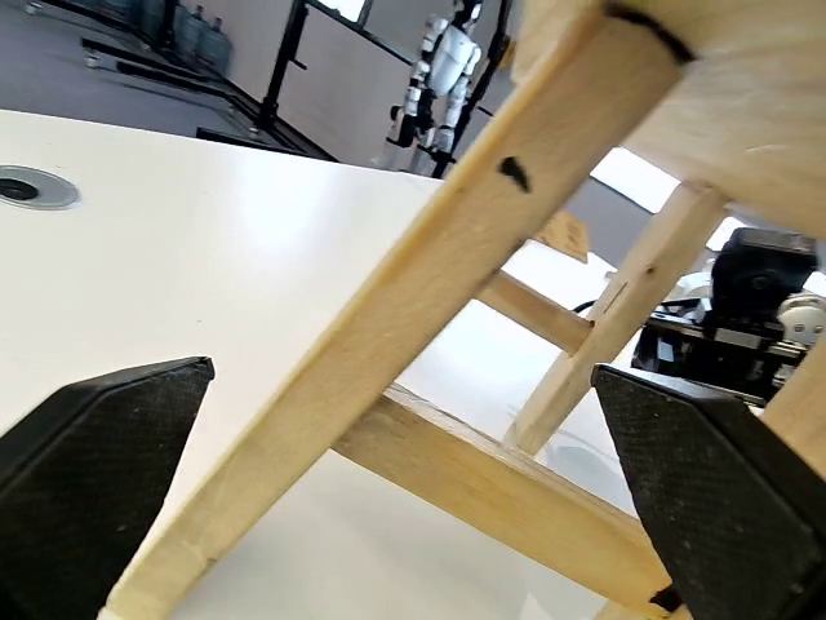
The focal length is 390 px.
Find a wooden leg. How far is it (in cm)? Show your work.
Pixel: (675, 235)
Endpoints: (595, 305), (634, 332)
Apparent size = √((634 − 595)² + (332 − 305)²) = 47 px
Physical size ≈ 3.4 cm
Distance = focal length × physical size ÷ apparent size = 390 × 3.4 ÷ 47 = 28.2 cm
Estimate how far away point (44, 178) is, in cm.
29.3
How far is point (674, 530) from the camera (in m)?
0.070
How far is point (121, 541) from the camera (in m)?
0.069
